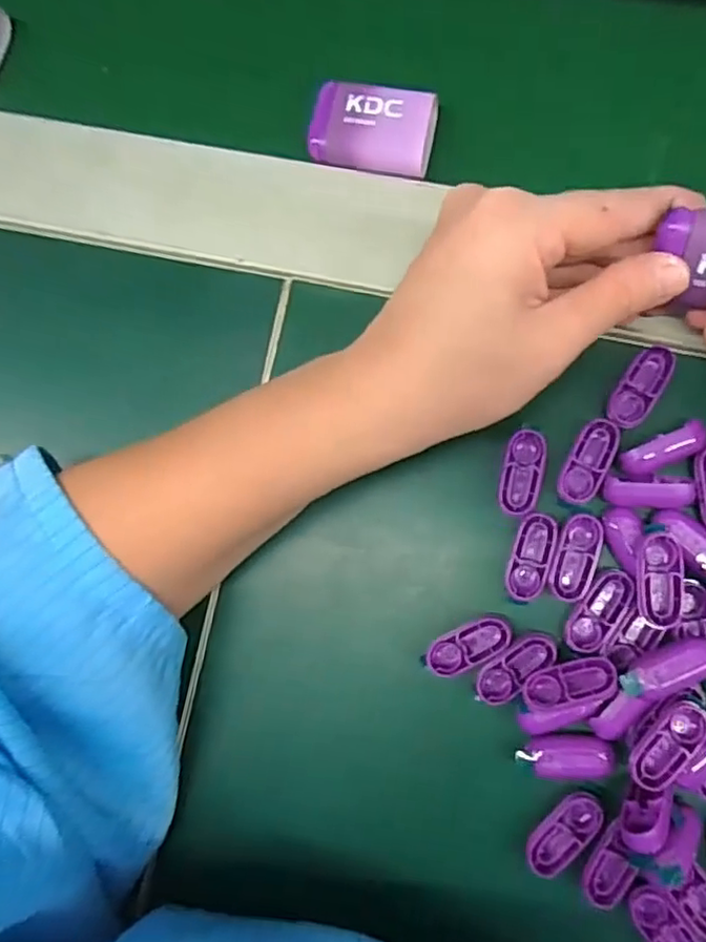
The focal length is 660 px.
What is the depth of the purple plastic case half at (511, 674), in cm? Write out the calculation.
Edge pixels: (479, 701), (549, 636)
Real size: about 3.6 cm
Apparent size = sqrt((549 - 479)^2 + (701 - 636)^2) = 96 px
Depth = focal length * real size / apparent size = 660 * 3.6 / 96 = 24.8 cm
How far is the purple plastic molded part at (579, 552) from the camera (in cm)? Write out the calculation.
Edge pixels: (587, 513), (564, 602)
Real size: about 3.5 cm
Apparent size = sqrt((587 - 564)^2 + (602 - 513)^2) = 92 px
Depth = focal length * real size / apparent size = 660 * 3.5 / 92 = 25.1 cm
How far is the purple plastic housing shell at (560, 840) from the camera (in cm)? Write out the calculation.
Edge pixels: (597, 798), (530, 870)
Real size: about 3.7 cm
Apparent size = sqrt((597 - 530)^2 + (870 - 798)^2) = 98 px
Depth = focal length * real size / apparent size = 660 * 3.7 / 98 = 24.9 cm
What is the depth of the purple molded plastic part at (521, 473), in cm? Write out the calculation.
Edge pixels: (532, 429), (512, 516)
Real size: about 3.4 cm
Apparent size = sqrt((532 - 512)^2 + (516 - 429)^2) = 89 px
Depth = focal length * real size / apparent size = 660 * 3.4 / 89 = 25.2 cm
